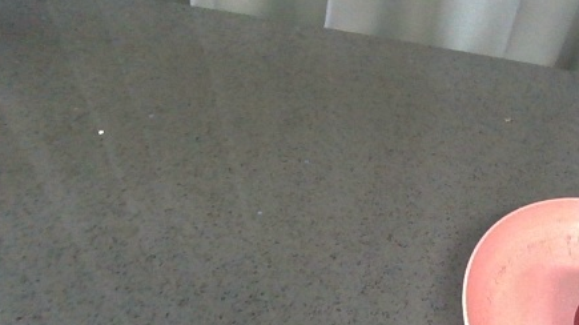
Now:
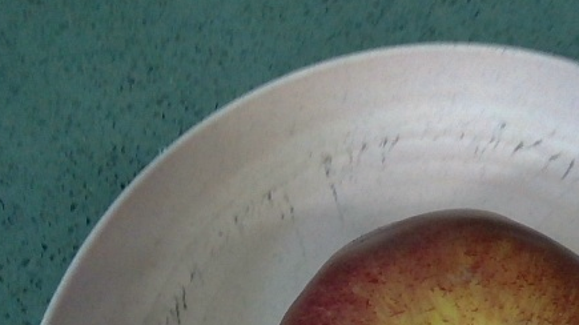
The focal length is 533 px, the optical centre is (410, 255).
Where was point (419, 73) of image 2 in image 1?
out of view
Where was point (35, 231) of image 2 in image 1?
[433, 222]
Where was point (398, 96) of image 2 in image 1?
out of view
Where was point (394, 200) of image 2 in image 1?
out of view
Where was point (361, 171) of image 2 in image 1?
out of view
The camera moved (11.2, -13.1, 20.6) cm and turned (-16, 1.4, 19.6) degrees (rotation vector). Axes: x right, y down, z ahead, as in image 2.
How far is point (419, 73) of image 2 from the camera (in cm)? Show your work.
Same point in image 1: out of view, so can't triangulate
Estimated depth ≈ 18.3 cm
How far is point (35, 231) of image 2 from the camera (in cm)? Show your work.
Same point in image 1: (433, 222)
Lens distortion: small
With the camera's turn undone = (433, 222) rotated by (16, -1.4, -19.6) degrees = (382, 65)
Parallax in x = 382 − 35 = 347 px
Pixels from centre = 382 − 410 = -28 px
Depth = (focal length × move right − pixels from centre × move ahead) ÷ parallax = (533 × 11.2 − (-28) × 20.6) ÷ 347 = (5969.6 − (-576.8)) ÷ 347 = 6546.4 ÷ 347 = 18.9 cm
